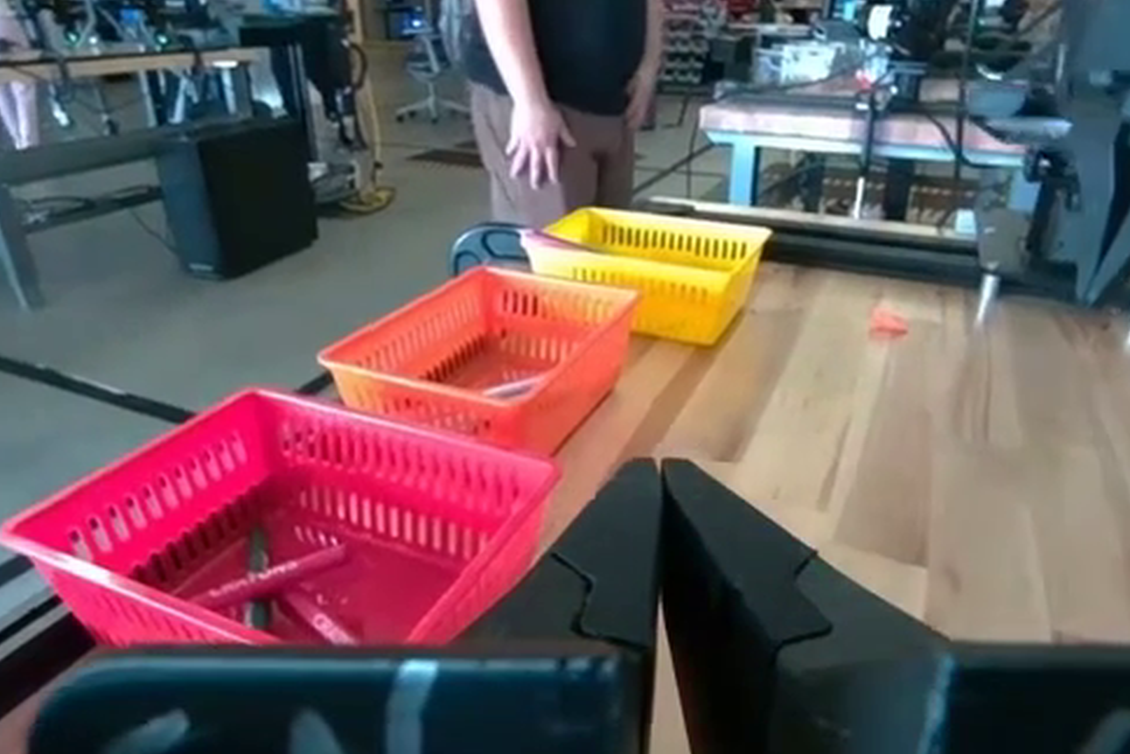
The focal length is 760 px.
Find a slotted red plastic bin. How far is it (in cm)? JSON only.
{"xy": [302, 472], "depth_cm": 33.1}
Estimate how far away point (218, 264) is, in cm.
312.4
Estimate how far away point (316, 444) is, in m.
0.323
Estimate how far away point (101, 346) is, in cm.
259.4
